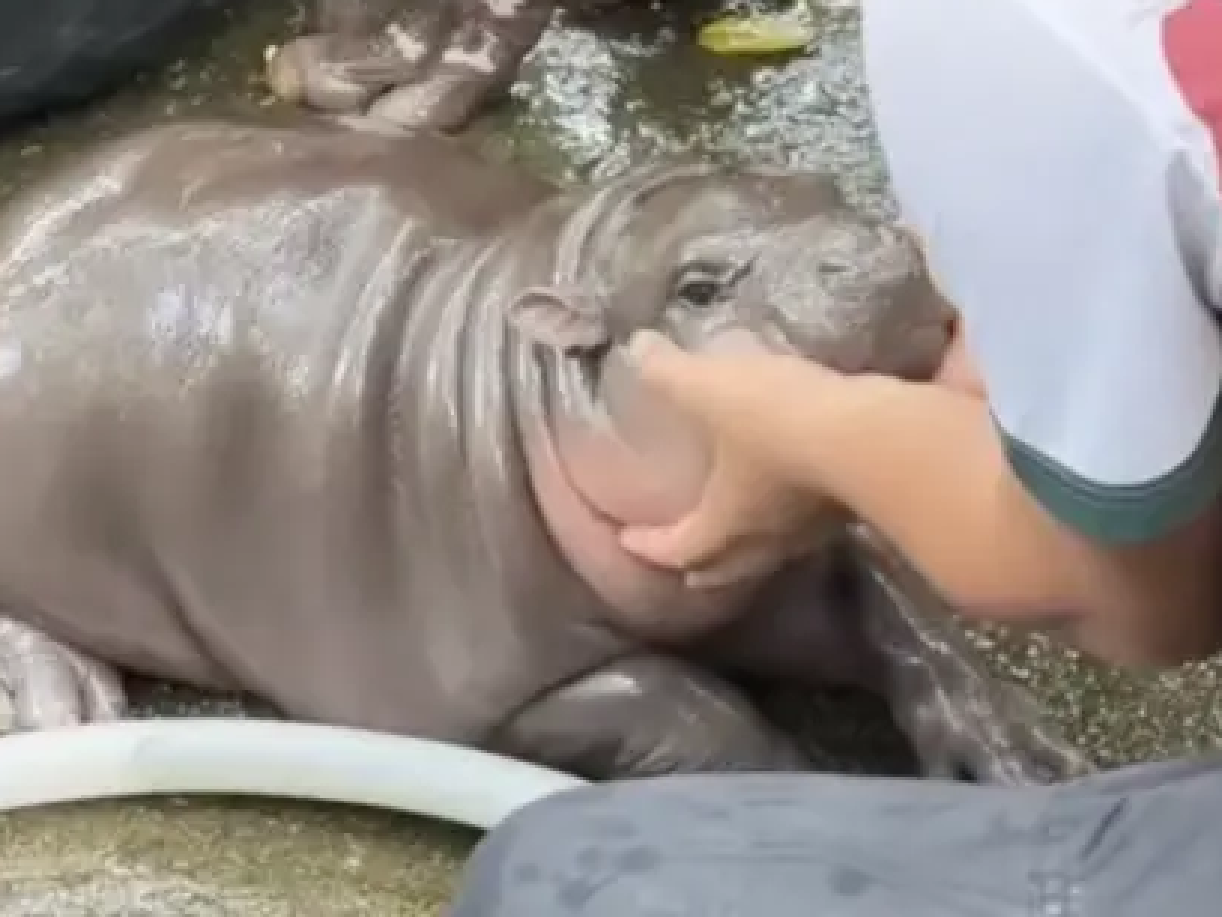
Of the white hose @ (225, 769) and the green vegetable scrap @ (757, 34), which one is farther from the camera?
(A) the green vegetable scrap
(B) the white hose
A

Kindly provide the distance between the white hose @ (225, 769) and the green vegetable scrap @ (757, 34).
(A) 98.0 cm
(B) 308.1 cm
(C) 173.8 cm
A

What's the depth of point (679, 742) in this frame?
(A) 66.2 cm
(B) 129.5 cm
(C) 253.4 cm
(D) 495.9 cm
C

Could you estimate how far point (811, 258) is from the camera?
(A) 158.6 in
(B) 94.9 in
B

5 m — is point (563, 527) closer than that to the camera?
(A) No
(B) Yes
B

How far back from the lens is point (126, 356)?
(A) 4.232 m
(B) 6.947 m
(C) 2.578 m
C

